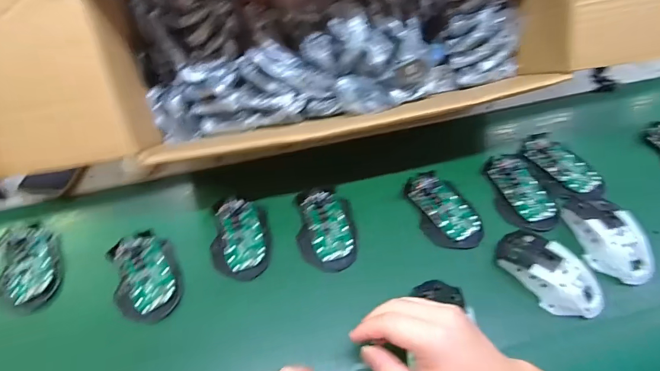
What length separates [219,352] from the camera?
67.9cm

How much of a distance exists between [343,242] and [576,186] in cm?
32.1

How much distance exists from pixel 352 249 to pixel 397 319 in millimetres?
149

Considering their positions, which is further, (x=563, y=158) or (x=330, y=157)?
(x=330, y=157)

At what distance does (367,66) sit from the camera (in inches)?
18.78

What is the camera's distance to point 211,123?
486 millimetres

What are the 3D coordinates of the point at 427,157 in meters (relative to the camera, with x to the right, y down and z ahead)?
(0.217, -0.061, 0.828)

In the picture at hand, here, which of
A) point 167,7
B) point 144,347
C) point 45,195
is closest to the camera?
point 167,7

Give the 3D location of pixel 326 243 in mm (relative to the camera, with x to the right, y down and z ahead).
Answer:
(-5, 71, 458)

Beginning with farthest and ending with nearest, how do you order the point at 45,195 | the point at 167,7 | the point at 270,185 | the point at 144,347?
1. the point at 270,185
2. the point at 144,347
3. the point at 45,195
4. the point at 167,7

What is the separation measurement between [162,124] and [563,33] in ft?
1.590

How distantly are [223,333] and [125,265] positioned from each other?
296 millimetres

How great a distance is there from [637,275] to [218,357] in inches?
25.37

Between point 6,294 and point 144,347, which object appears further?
point 144,347

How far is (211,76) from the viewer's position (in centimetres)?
45.6

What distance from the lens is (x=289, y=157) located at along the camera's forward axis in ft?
2.589

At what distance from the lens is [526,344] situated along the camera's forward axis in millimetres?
471

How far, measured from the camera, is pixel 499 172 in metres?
0.505

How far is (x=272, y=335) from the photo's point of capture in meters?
0.726

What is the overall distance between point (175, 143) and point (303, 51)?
199mm

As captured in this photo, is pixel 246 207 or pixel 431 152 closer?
pixel 246 207

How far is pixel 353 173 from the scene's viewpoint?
81.8 centimetres

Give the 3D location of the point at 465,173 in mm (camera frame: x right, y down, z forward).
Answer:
(192, -17, 527)
